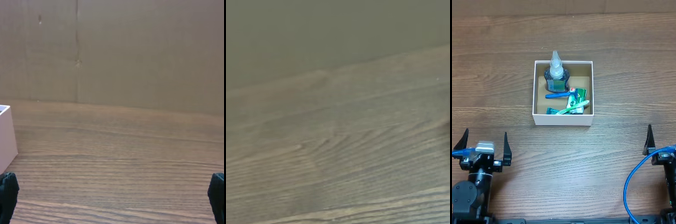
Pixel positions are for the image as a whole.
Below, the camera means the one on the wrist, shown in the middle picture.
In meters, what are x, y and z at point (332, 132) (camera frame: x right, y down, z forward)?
(-0.007, 0.029, 0.420)

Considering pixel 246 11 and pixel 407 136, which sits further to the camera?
pixel 246 11

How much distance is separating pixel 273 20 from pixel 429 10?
0.311m

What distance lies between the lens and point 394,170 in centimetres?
32.9

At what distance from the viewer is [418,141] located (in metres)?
0.359

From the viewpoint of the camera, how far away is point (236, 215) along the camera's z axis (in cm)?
33.0

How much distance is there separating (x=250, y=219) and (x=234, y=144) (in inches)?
6.43

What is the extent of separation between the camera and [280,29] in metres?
0.574

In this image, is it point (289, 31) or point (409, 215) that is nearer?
point (409, 215)

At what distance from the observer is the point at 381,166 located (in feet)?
1.117

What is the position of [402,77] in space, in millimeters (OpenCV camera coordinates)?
(116, -62, 510)

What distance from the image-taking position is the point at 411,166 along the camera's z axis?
0.328m

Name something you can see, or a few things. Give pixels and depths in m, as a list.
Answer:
- brown cardboard wall (290, 1): 0.543 m

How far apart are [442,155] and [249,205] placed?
0.232 meters

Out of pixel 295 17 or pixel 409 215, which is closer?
pixel 409 215

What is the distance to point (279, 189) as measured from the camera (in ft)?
1.147

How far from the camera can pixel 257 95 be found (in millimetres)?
586

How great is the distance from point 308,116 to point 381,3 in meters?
0.266
